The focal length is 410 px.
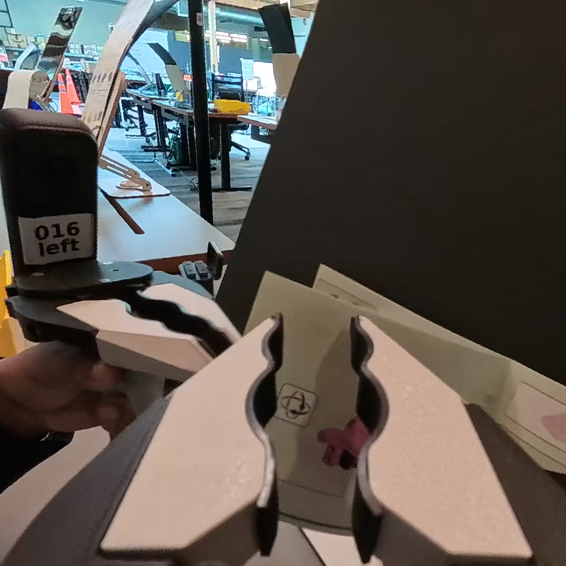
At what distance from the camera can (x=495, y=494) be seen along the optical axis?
6.3cm

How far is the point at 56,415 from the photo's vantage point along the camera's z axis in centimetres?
26.1

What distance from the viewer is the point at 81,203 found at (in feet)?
0.85

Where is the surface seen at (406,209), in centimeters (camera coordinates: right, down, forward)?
(7.4, -3.8, 24.1)

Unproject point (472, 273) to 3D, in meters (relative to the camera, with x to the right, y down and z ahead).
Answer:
(0.099, -0.002, 0.205)

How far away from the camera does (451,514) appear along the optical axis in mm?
60

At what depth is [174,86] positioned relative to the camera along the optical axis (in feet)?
15.28

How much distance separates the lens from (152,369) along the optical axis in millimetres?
177

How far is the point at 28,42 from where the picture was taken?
5803 mm

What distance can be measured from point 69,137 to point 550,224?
0.24 metres

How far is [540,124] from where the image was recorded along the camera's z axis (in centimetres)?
19.6

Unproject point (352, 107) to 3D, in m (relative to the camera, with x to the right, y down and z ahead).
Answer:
(0.049, -0.108, 0.288)

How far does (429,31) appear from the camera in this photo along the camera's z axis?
25.3cm

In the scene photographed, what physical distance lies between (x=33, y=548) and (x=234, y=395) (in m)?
0.04
